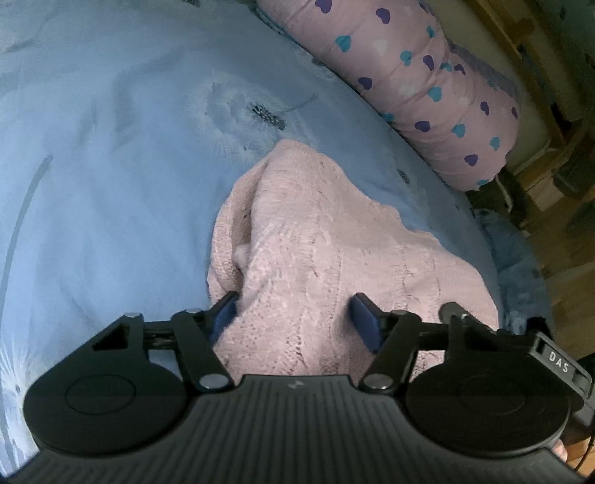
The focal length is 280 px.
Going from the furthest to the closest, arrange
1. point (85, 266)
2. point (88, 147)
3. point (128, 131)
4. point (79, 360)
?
1. point (128, 131)
2. point (88, 147)
3. point (85, 266)
4. point (79, 360)

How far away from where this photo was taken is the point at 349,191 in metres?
0.23

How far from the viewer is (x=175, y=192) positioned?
0.17m

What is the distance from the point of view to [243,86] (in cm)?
30.4

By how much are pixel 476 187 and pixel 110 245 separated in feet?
2.97

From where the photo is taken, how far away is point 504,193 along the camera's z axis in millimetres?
986

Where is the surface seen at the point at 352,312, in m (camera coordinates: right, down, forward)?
(0.027, 0.040, 0.135)

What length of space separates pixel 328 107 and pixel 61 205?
0.44 m

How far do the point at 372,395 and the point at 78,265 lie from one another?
0.476 feet

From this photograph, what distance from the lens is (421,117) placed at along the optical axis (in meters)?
0.61

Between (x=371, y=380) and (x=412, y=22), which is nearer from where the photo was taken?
(x=371, y=380)

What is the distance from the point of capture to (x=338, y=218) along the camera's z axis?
0.617 ft

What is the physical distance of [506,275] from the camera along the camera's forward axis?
70.5 cm

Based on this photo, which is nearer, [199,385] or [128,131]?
[199,385]

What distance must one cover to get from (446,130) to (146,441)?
78.1cm

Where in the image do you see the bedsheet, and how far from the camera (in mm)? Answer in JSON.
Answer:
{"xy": [111, 185], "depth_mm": 144}

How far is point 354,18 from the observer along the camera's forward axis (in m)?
0.48

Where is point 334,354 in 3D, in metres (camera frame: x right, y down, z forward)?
(0.017, 0.057, 0.122)
